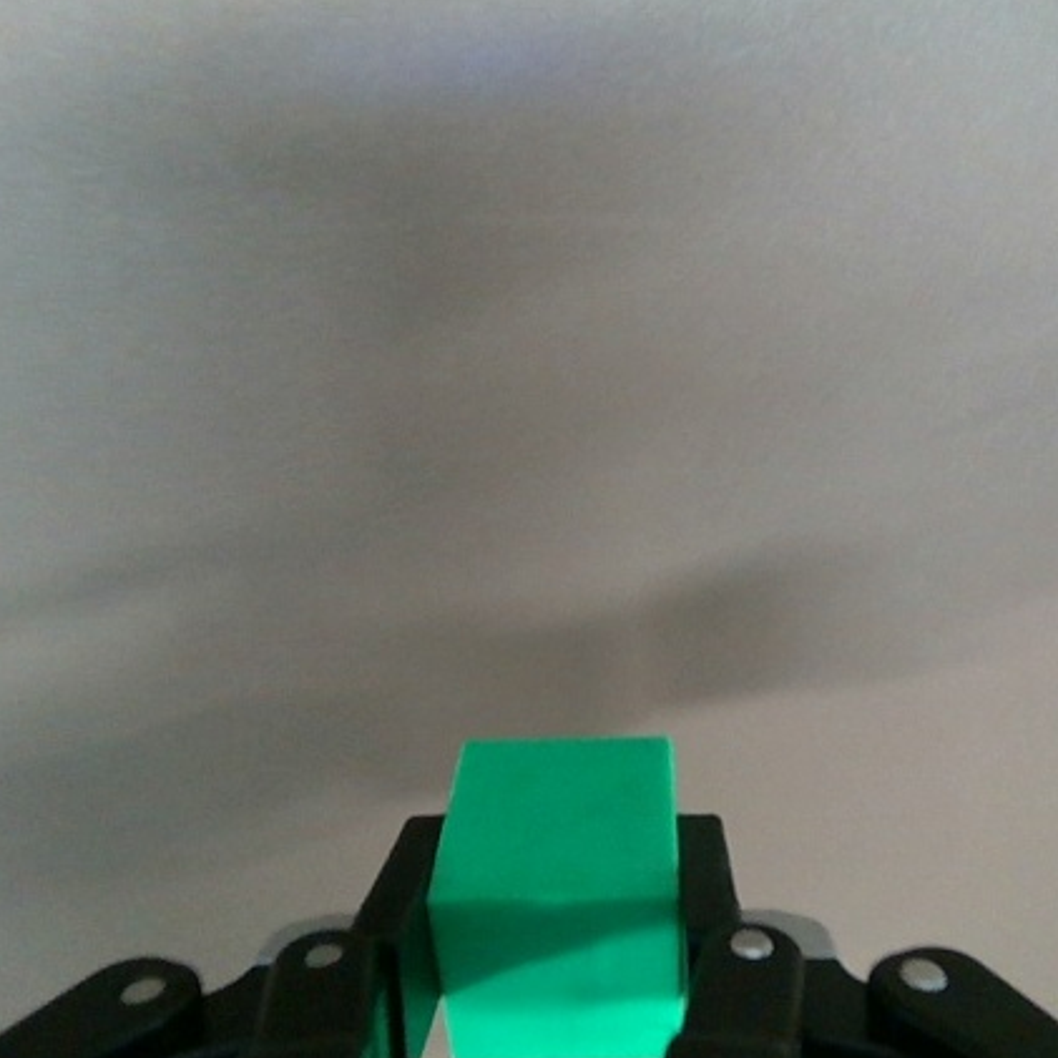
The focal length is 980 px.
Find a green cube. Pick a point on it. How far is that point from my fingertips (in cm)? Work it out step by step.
Where the fingertips would meet: pixel (563, 865), depth: about 16.4 cm
Green cube: pixel (556, 921), depth: about 13.1 cm
Forward = object depth - fingertip depth = 13.1 - 16.4 = -3.3 cm
Right of the fingertips: about 0.1 cm
Down from the fingertips: about -0.4 cm
Total distance = sqrt(forward^2 + right^2 + down^2) = sqrt((-3.3)^2 + 0.1^2 + (-0.4)^2) = 3.3 cm
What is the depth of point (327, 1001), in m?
0.11
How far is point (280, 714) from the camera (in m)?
0.22
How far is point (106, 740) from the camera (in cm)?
21.8
